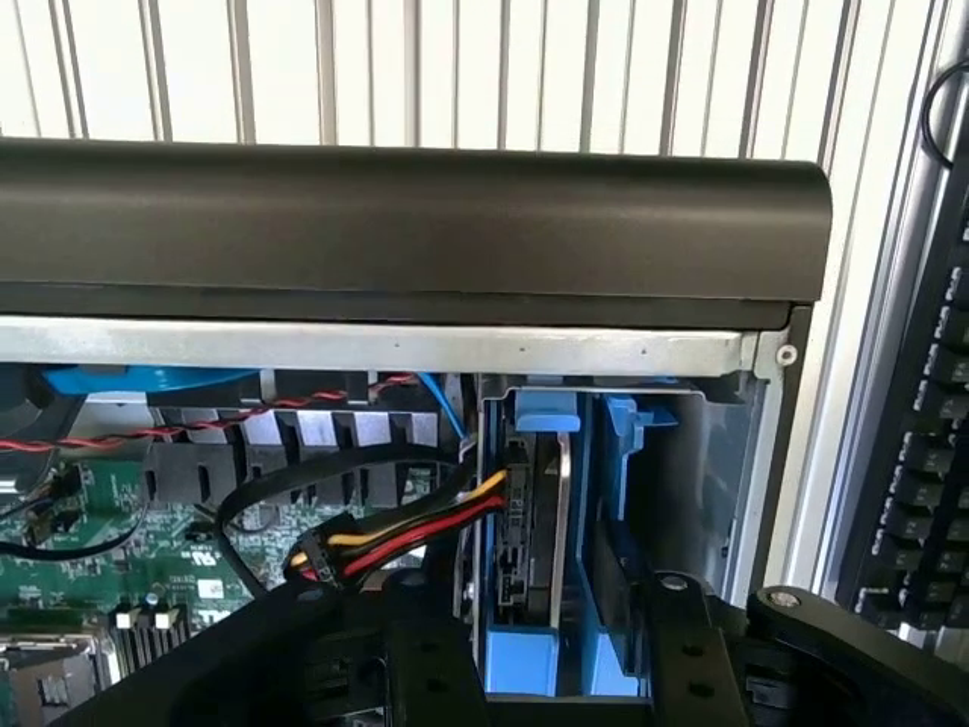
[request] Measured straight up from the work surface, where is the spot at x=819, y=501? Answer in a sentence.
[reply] It's 0.000 meters up.
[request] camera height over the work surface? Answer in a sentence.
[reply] The camera is at 0.308 meters.
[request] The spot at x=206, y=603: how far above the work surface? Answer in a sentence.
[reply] It's 0.026 meters up.
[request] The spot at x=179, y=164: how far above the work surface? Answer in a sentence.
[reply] Its height is 0.172 meters.
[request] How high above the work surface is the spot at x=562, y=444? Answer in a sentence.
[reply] It's 0.154 meters up.
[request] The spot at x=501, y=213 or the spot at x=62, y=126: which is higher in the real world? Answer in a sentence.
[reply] It's the spot at x=501, y=213.
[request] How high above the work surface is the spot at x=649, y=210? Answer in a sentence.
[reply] Its height is 0.174 meters.
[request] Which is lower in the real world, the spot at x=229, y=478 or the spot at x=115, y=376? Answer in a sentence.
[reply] The spot at x=229, y=478 is lower.
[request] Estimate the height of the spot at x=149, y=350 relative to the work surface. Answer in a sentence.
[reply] It's 0.175 meters up.
